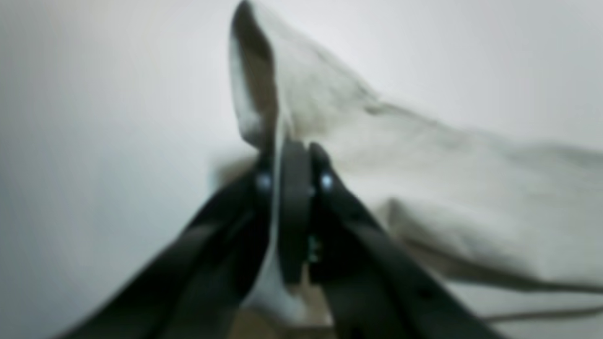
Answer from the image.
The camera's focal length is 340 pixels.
1. Depth reading at the spot at (454, 78)? (Unit: inches)
About 8.4 inches.
2. camera to the spot at (58, 199) distance pls
(Unit: inches)
About 6.8 inches.
3. Depth to the spot at (182, 98), please. (Unit: inches)
About 7.6 inches.
4. how far the spot at (461, 59) from the spot at (182, 98)
(Unit: inches)
About 6.8 inches.
5. The spot at (561, 208) from the spot at (161, 65), distance? (Unit: inches)
About 9.2 inches.
6. does the spot at (461, 59) sit closer to the lens than the spot at (561, 208) does
No.
7. Estimate depth: the spot at (161, 50). (Unit: inches)
About 7.9 inches.
